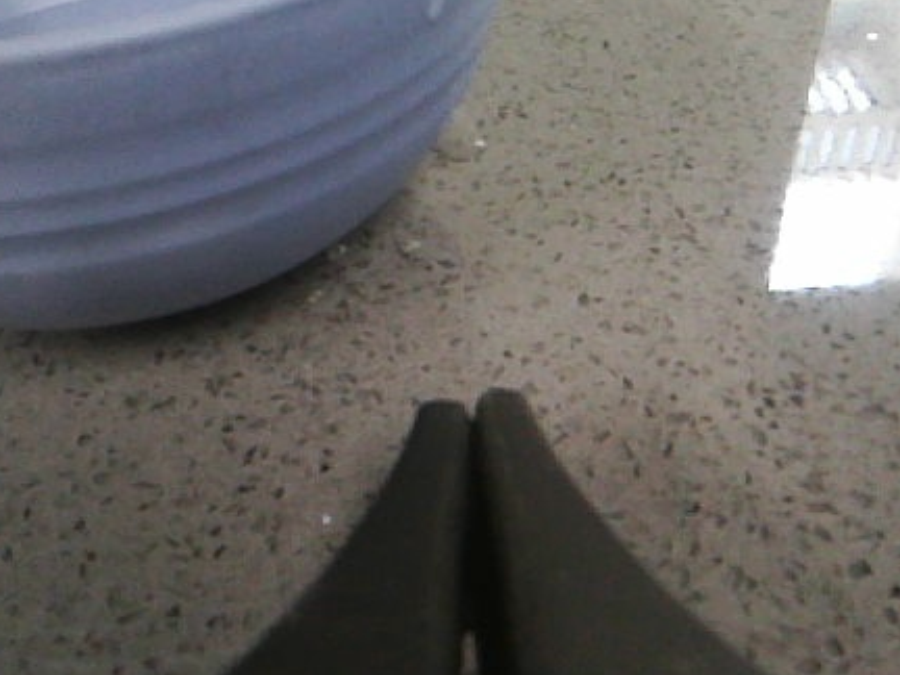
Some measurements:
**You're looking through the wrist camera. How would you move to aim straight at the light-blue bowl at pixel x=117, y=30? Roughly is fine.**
left 2 inches / up 2 inches

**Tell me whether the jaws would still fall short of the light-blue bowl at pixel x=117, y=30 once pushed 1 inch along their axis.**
no

